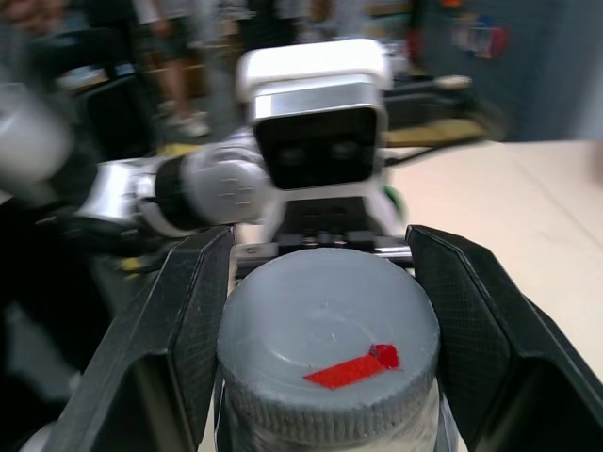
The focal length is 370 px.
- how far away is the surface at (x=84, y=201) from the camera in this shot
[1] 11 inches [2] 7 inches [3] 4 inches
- 1
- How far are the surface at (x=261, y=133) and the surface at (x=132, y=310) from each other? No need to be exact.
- 3 inches
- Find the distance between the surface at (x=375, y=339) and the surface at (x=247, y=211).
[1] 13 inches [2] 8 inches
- 2
